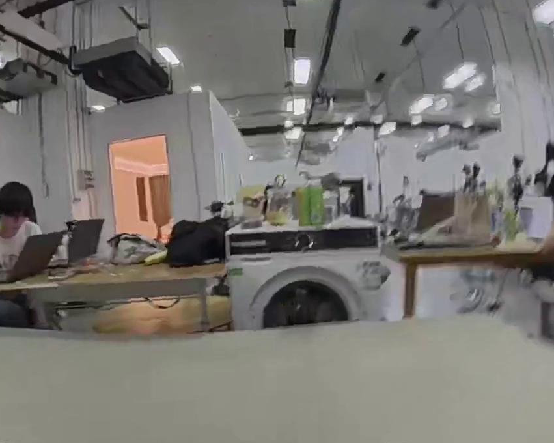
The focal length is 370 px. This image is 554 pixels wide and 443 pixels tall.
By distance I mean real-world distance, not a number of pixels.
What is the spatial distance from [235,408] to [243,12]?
810.7 cm

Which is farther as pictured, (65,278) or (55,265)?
(55,265)

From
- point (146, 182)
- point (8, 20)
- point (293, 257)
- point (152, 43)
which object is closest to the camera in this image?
point (293, 257)

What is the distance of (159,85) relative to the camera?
19.260 ft

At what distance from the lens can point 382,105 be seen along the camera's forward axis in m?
8.732

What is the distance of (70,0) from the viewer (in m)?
3.446

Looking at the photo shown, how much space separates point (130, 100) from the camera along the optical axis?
611.2cm

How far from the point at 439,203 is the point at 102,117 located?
6.152 metres

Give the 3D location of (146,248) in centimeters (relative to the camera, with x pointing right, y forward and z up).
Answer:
(-53.4, 145.5, -10.5)

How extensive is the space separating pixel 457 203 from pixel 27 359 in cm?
166.7

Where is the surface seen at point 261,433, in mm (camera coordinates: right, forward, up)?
(-13, 524, -334)

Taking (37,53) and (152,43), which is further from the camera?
(152,43)

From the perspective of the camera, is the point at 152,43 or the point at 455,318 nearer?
the point at 455,318

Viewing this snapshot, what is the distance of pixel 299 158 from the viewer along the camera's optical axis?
28.413ft

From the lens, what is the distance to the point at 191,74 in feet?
26.662

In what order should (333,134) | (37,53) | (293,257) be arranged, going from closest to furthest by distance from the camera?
1. (293,257)
2. (37,53)
3. (333,134)

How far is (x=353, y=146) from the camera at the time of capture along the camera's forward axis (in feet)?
28.589

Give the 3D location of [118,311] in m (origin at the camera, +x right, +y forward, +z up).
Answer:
(-0.864, 1.848, -0.487)

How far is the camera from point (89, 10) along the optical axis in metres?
5.626

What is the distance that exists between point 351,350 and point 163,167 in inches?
237.81

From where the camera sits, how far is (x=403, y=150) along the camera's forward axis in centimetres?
850.9

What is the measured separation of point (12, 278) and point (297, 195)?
3.725ft

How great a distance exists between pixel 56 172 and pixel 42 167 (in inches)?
11.92
